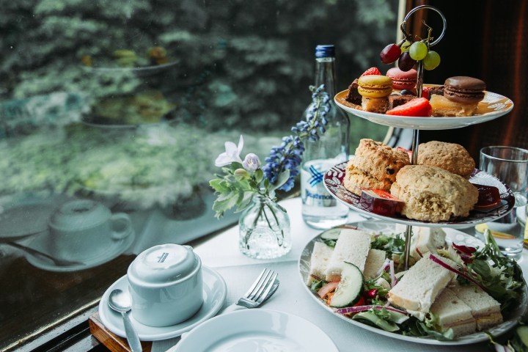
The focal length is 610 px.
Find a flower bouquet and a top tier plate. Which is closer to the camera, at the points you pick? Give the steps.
Flower bouquet: pixel (265, 182), depth ≈ 81.3 cm
Top tier plate: pixel (432, 122), depth ≈ 62.0 cm
Comparison: 62.0 < 81.3
Closer: top tier plate
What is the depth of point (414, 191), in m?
0.65
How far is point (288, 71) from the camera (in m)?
1.26
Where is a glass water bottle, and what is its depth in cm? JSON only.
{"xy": [324, 152], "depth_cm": 97.9}
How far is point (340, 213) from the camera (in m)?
0.93
